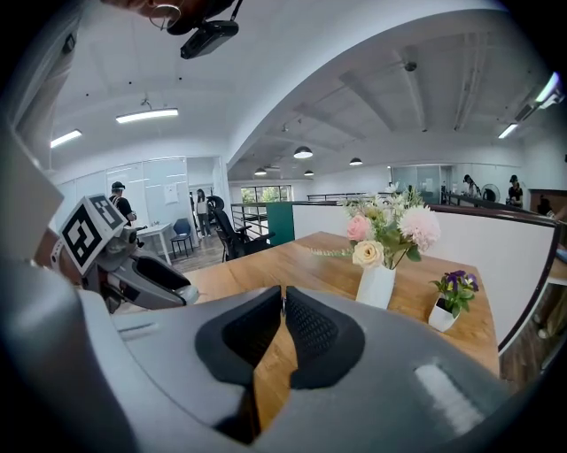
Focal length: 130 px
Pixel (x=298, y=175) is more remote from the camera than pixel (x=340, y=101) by eleven feet.
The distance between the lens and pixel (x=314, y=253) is two feet.
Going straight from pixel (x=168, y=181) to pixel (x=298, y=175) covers sixteen feet.
